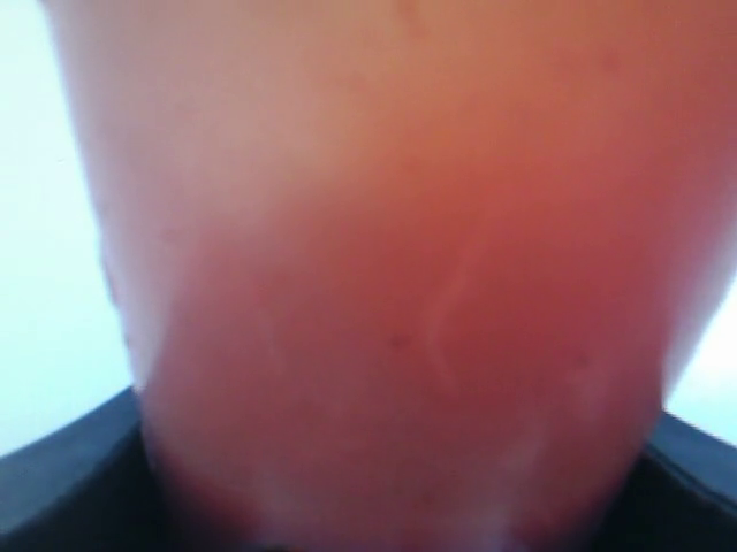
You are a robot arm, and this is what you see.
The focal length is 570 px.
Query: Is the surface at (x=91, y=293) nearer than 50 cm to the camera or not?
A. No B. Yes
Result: B
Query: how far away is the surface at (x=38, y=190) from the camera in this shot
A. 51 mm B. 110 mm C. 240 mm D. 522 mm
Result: C
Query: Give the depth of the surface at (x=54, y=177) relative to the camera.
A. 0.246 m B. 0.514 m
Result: A
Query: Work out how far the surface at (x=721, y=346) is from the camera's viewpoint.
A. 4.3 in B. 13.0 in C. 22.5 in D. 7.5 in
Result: D
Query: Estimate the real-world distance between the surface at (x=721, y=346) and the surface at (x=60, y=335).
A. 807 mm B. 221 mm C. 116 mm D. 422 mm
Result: B
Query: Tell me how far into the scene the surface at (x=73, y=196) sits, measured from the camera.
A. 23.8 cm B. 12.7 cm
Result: A
